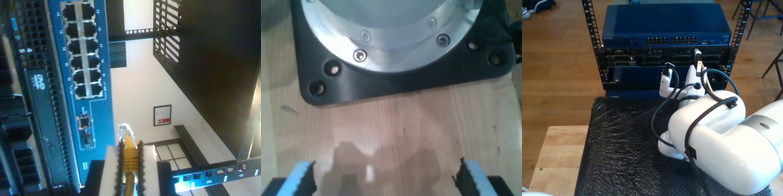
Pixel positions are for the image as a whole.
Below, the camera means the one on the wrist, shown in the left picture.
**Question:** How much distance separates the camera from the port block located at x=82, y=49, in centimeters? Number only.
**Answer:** 21.2

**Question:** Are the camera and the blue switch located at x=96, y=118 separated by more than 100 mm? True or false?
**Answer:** true

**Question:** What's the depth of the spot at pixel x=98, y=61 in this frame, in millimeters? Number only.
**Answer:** 221

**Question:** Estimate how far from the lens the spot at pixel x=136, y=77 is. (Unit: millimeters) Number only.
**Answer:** 2973

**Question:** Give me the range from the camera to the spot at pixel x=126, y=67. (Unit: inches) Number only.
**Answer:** 113.4

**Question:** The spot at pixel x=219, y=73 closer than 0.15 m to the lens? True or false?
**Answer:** false

